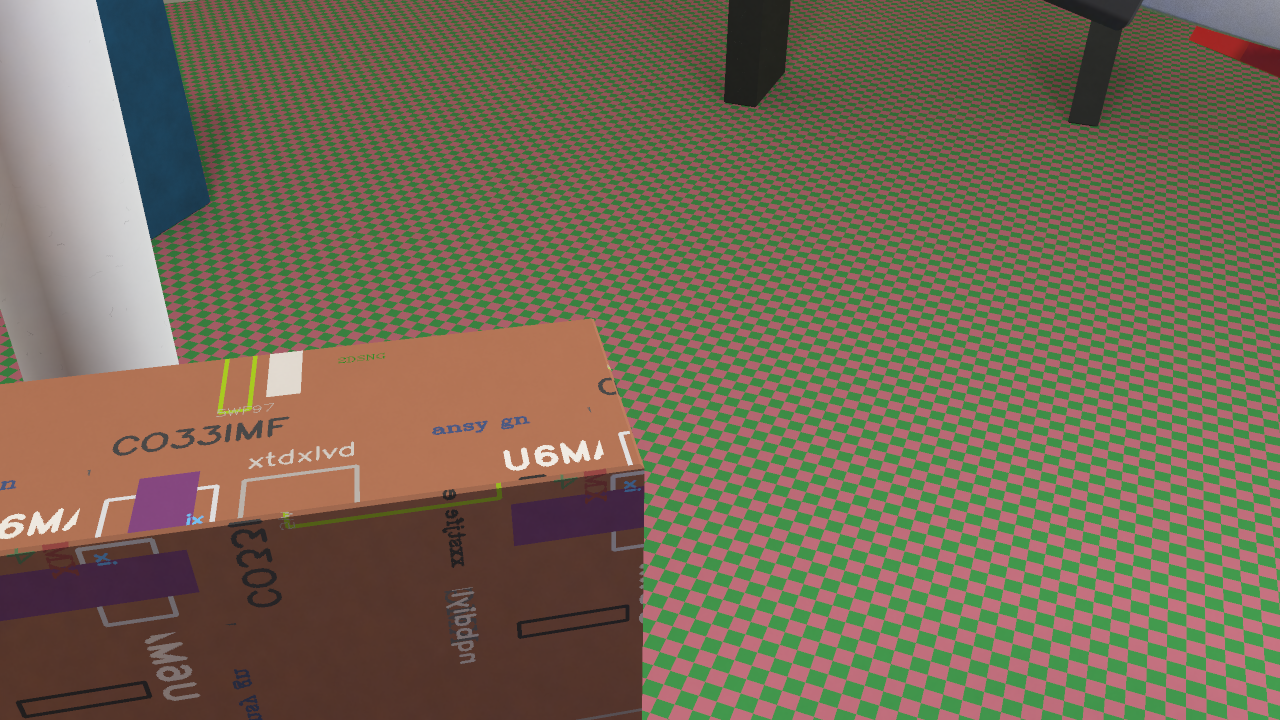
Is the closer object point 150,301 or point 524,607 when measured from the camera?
point 524,607

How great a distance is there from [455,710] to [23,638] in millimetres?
98

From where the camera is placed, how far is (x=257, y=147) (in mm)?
2536

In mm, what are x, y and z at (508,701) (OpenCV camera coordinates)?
(-33, 85, 280)

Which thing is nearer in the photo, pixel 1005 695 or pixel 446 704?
pixel 446 704

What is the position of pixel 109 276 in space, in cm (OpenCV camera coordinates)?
(-14.4, -2.3, 30.5)

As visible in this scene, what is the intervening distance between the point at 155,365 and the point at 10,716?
0.112 m

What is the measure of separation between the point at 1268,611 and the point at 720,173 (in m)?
1.399

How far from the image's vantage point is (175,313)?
1.959 m

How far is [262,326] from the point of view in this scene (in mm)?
1927

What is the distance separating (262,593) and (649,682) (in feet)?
3.662

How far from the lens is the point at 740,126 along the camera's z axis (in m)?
2.649

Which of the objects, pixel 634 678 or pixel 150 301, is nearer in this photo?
pixel 634 678

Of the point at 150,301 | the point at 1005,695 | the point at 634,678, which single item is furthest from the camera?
the point at 1005,695

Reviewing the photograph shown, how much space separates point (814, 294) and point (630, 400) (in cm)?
46.0

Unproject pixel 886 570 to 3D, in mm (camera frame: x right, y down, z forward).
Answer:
(319, 273, 1458)

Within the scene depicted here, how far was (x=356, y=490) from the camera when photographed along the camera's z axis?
0.783 ft

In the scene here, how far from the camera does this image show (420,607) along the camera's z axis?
25.5 centimetres

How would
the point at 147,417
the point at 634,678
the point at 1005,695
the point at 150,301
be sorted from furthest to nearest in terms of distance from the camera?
the point at 1005,695 → the point at 150,301 → the point at 634,678 → the point at 147,417

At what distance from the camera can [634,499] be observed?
25.1 centimetres

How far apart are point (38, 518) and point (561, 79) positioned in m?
2.769

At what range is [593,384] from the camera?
27.1 cm

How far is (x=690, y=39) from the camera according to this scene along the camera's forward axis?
3.153 metres
